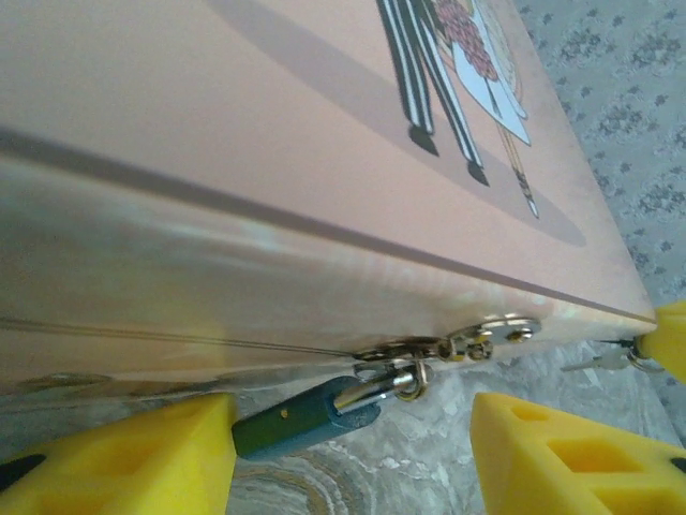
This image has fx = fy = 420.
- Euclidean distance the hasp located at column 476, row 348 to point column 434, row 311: 0.022 metres
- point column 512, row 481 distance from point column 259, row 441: 0.049 metres
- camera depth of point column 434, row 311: 0.065 metres
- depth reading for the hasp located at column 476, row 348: 0.081 metres
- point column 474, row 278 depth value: 0.062 metres
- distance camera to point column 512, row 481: 0.071 metres
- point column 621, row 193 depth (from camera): 0.558 metres
